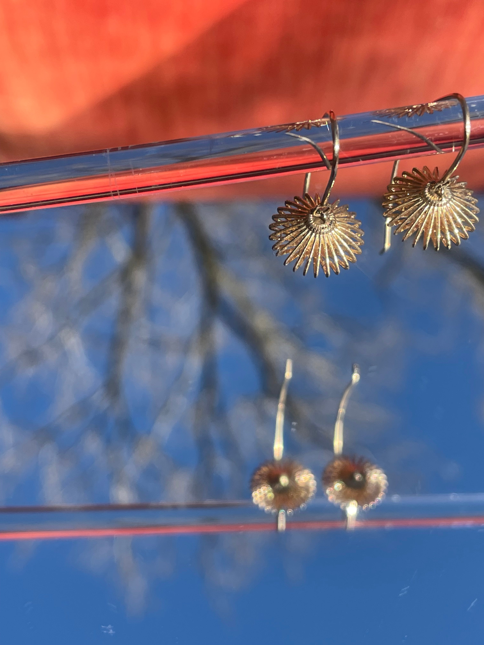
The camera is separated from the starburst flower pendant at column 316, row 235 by 9.0 centimetres.
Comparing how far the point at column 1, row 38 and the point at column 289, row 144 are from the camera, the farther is the point at column 1, row 38.
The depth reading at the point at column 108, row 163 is 9.0 centimetres.
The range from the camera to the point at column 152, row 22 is 10.8 centimetres.
